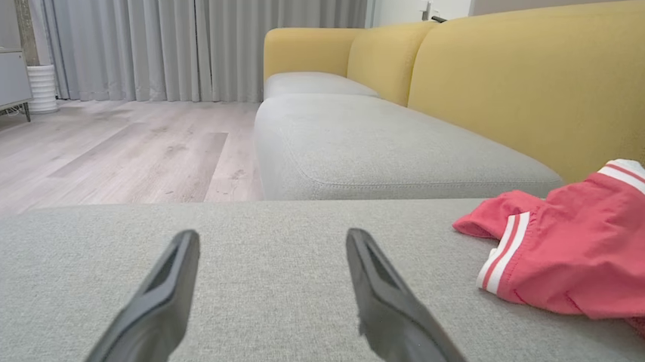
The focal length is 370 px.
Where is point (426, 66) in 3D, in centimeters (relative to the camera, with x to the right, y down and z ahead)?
(40.9, -45.5, 158.8)

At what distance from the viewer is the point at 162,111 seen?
2976mm

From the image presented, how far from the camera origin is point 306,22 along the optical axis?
3.52 m

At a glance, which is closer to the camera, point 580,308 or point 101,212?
point 580,308

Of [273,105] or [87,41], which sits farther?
[87,41]

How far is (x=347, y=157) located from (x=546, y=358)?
21.08 inches

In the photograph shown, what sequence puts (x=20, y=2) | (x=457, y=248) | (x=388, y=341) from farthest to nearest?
1. (x=20, y=2)
2. (x=457, y=248)
3. (x=388, y=341)

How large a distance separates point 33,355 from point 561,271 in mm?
354

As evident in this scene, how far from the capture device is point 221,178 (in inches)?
62.60

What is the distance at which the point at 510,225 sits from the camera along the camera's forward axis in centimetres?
31.7

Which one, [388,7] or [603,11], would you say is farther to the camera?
[388,7]

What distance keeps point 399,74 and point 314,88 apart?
0.42m

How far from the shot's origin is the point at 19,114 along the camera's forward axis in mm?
2590

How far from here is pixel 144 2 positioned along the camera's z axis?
3205mm

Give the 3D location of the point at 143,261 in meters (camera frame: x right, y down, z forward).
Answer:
(-0.158, 0.071, 0.306)

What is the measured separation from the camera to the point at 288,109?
1258 millimetres

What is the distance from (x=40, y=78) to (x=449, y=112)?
2880 millimetres

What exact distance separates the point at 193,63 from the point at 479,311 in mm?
3632

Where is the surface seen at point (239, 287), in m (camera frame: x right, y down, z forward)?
(-0.064, 0.084, 0.279)

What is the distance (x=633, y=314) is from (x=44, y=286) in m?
0.42

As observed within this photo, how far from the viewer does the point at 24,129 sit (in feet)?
7.16

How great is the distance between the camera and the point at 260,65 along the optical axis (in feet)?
11.68

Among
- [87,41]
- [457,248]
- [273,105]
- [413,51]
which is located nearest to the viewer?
[457,248]
